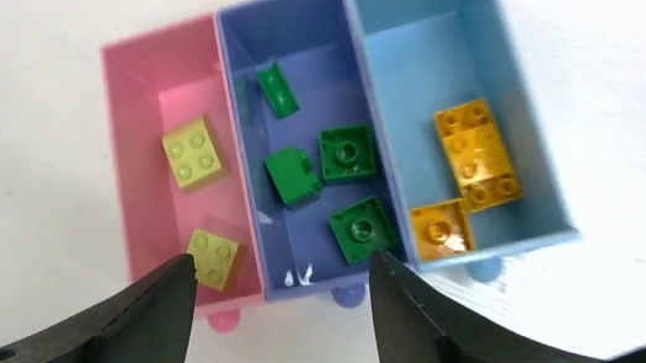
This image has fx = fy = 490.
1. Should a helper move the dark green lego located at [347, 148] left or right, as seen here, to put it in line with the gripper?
left
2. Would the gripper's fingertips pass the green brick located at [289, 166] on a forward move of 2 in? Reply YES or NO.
NO
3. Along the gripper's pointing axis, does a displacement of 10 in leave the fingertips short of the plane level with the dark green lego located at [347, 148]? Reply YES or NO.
NO
